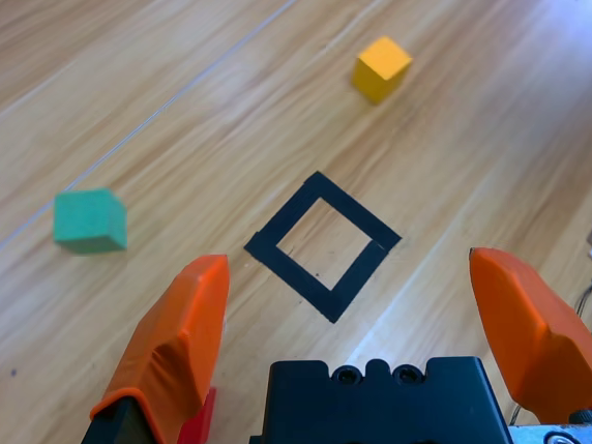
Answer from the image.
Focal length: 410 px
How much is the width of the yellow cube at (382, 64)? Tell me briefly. 55 millimetres
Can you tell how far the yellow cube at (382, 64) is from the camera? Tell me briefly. Roughly 384 millimetres from the viewpoint.
